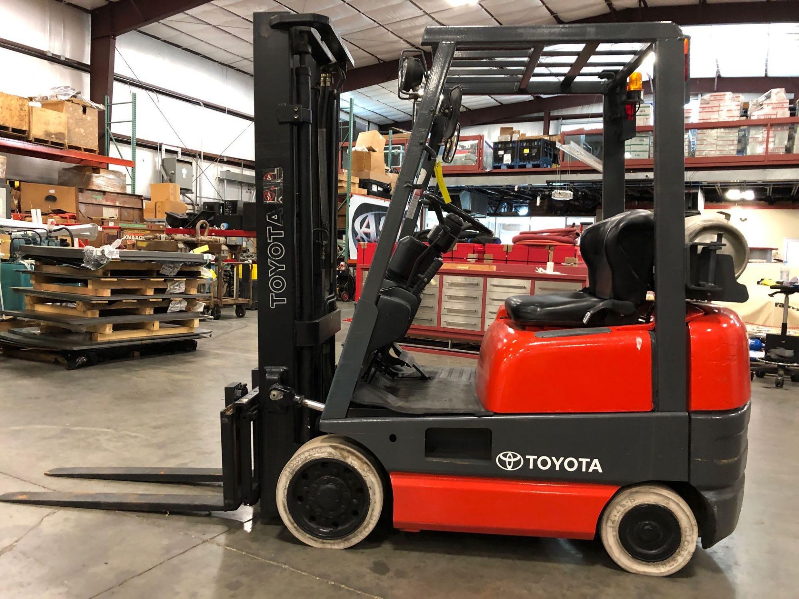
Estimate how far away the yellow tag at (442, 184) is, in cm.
259.4
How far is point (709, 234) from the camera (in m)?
2.387
